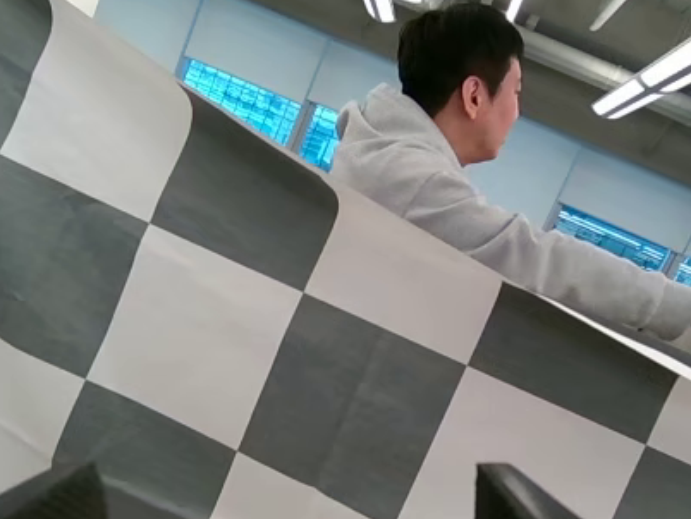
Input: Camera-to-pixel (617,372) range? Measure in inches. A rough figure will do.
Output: Approximately 21 inches.
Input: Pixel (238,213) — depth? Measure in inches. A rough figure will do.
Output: Looks like 22 inches.
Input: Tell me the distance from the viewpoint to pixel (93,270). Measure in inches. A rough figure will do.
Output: It's about 23 inches away.
